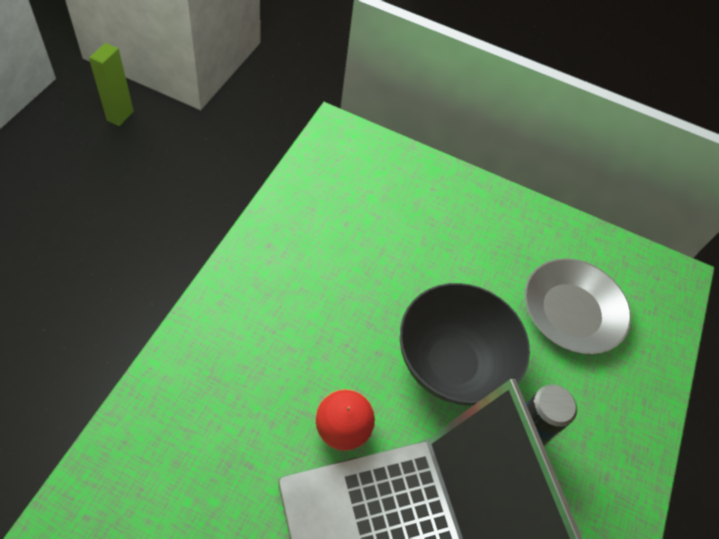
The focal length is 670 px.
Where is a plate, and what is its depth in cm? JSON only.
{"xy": [578, 305], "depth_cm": 103.7}
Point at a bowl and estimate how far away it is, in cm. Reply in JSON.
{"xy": [463, 342], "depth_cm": 98.0}
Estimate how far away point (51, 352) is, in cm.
184.9
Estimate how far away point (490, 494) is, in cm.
77.8
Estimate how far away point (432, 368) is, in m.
0.952
